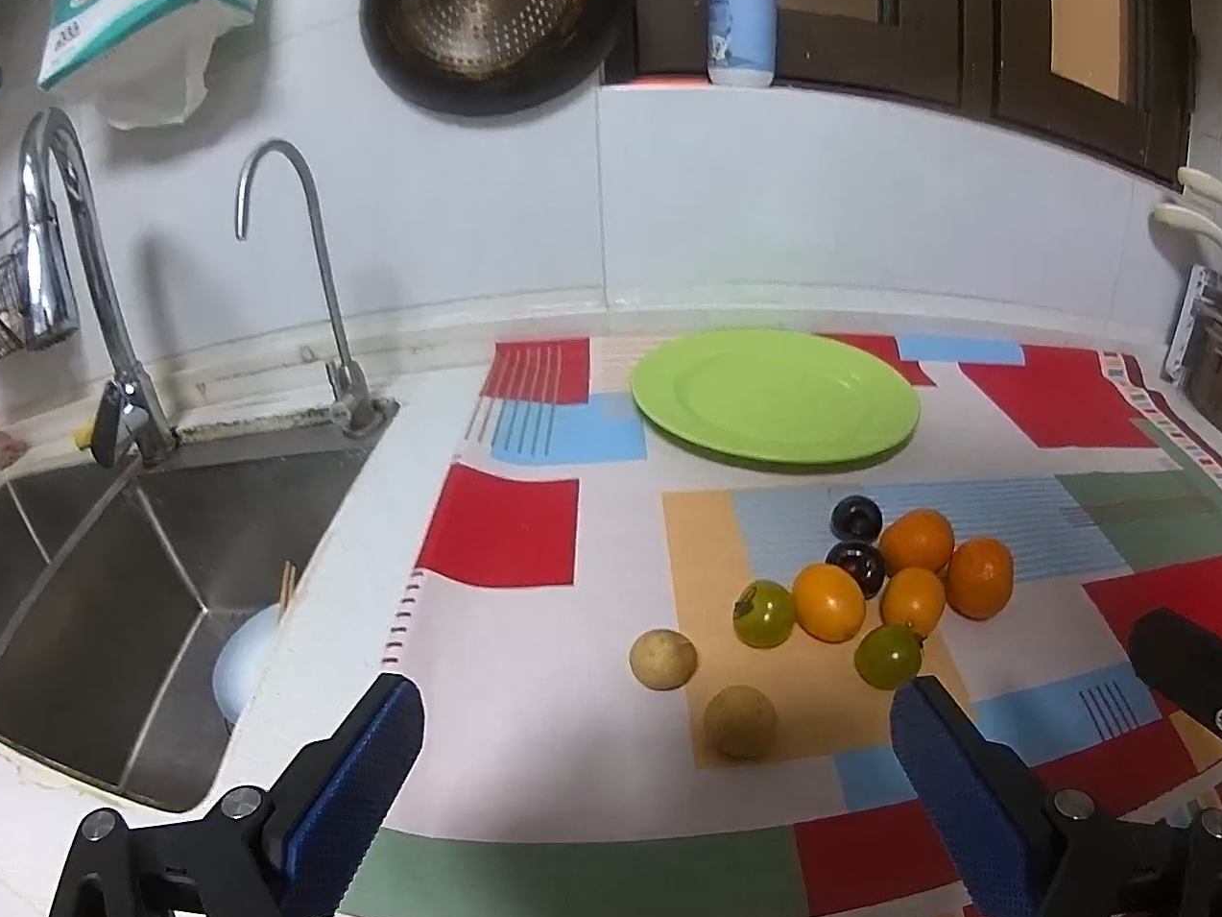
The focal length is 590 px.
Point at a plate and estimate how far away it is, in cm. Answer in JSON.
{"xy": [783, 398], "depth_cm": 44.0}
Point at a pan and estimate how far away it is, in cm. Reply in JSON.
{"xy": [516, 16], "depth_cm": 31.3}
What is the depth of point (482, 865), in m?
0.176
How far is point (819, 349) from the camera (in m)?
0.490
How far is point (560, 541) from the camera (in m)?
0.319
